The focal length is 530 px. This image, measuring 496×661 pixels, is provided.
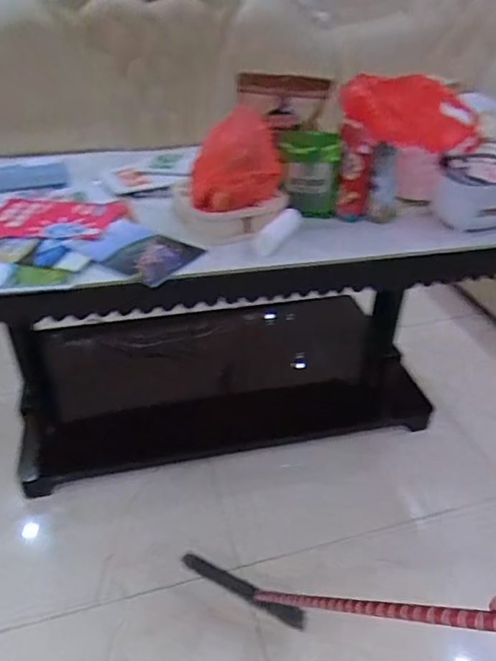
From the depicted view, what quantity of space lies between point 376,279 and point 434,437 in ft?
2.175

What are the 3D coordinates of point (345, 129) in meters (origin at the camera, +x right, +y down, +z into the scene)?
(0.222, -0.458, 1.211)

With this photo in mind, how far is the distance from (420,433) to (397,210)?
2.314ft

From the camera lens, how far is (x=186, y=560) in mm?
1151

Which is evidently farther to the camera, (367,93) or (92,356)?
(92,356)

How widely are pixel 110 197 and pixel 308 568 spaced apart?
1.037 metres

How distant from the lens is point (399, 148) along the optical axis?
1.241 meters

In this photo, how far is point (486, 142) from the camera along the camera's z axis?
1.835m

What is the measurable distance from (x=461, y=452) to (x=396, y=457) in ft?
0.642

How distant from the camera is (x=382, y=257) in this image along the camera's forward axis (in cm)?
116.7

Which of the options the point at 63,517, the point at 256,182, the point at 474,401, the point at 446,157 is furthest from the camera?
the point at 474,401

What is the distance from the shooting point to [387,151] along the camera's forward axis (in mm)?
1223

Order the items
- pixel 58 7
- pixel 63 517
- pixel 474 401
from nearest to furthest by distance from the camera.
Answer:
pixel 63 517, pixel 474 401, pixel 58 7

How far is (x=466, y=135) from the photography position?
4.316 ft

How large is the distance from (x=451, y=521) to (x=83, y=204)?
1.259 m

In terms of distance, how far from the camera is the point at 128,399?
6.930 feet

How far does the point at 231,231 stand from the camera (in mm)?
1170

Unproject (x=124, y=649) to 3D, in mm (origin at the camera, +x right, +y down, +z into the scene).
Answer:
(-259, 672, 1117)

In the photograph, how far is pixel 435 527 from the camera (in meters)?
1.412

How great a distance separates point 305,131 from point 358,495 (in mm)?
998

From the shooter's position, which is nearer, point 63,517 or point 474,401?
point 63,517

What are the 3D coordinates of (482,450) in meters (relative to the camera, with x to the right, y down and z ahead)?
(0.708, 0.361, 1.603)

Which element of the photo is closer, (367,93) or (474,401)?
(367,93)
